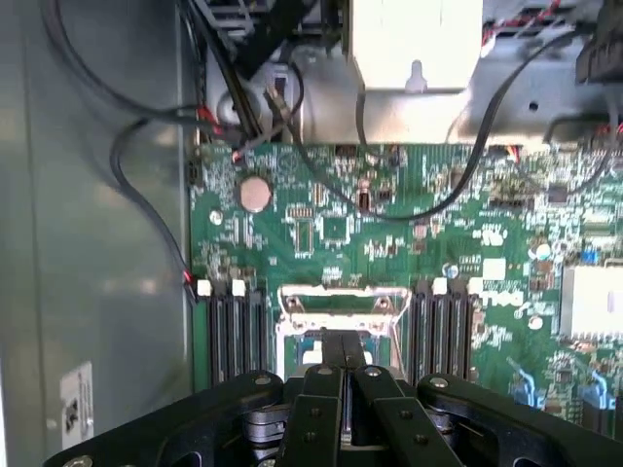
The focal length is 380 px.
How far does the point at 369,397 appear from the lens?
95mm

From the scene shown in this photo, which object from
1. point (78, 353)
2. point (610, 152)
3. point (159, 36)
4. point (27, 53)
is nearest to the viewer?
point (27, 53)

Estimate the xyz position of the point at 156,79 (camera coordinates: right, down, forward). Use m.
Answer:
(-0.079, -0.082, 0.195)

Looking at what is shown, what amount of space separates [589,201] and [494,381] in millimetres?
124

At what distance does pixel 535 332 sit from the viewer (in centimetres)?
23.5

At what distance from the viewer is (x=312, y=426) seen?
8.0cm

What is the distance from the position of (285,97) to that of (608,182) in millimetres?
202

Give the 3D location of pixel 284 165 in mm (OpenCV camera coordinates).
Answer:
(-16, -44, 233)

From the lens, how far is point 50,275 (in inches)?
4.78

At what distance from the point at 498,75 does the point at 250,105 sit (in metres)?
0.157

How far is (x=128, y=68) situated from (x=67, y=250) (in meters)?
0.088

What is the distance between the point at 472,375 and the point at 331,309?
98 mm

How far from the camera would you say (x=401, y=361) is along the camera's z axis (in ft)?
0.777

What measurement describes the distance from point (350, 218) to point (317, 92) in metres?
0.083

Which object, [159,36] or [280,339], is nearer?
[159,36]

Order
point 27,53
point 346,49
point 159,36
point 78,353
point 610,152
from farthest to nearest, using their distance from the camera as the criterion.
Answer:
point 610,152, point 159,36, point 346,49, point 78,353, point 27,53

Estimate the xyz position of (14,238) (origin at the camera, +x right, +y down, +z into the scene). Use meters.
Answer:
(-0.084, 0.000, 0.108)

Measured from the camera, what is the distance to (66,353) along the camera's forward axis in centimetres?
12.9

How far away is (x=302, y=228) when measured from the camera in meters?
0.236

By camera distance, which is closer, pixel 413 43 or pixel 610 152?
pixel 413 43

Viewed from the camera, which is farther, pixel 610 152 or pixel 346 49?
pixel 610 152

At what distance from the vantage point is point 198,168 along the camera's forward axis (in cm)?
22.8

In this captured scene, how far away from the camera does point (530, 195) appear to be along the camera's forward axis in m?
0.227
